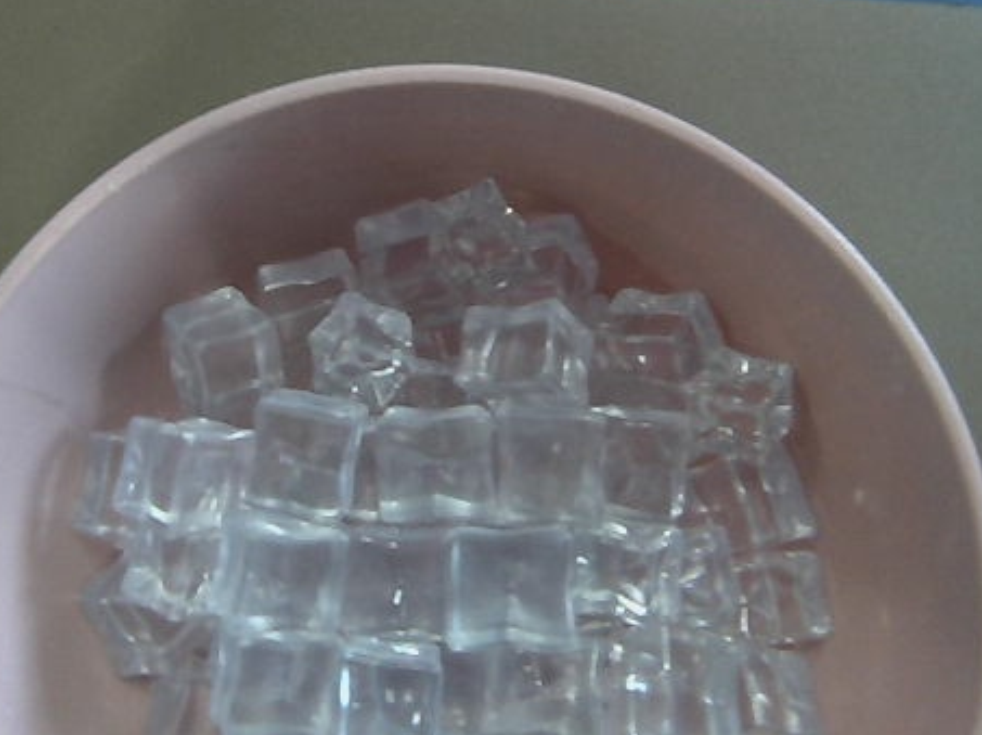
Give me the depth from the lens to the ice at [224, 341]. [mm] About 233mm
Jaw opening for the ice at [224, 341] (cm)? About 2.5cm
